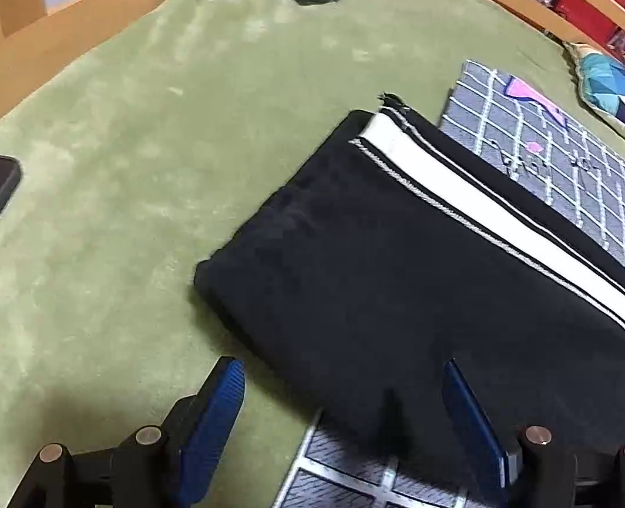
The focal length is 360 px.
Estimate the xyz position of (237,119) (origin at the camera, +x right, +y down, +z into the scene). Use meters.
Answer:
(-0.056, -0.099, 0.251)

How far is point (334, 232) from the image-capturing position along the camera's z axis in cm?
17.6

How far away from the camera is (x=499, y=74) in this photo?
1.368 ft

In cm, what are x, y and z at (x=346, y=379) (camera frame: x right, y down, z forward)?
(1.3, 5.0, 13.8)

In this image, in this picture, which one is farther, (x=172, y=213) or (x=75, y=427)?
(x=172, y=213)

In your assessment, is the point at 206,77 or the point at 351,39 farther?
the point at 351,39

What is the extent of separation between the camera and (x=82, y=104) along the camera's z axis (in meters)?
0.221

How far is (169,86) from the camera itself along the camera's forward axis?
10.00 inches

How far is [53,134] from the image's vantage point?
200 mm

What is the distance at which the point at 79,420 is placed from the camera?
122 millimetres

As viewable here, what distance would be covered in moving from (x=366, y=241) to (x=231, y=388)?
3.98 inches

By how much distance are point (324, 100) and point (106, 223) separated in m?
0.203

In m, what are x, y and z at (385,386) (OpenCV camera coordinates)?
(0.029, 0.054, 0.139)

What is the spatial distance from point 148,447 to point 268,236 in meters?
0.115

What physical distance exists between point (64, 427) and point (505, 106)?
1.519 feet

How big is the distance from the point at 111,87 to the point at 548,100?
564 millimetres

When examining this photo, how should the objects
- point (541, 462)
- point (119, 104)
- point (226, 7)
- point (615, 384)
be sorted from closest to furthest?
point (541, 462) < point (615, 384) < point (119, 104) < point (226, 7)

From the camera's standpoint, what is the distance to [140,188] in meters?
0.196

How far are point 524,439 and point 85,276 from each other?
0.192 metres

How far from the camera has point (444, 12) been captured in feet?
1.903

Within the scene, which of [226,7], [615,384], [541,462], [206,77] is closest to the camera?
[541,462]

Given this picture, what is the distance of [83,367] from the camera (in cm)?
13.5

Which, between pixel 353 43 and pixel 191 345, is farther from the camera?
pixel 353 43
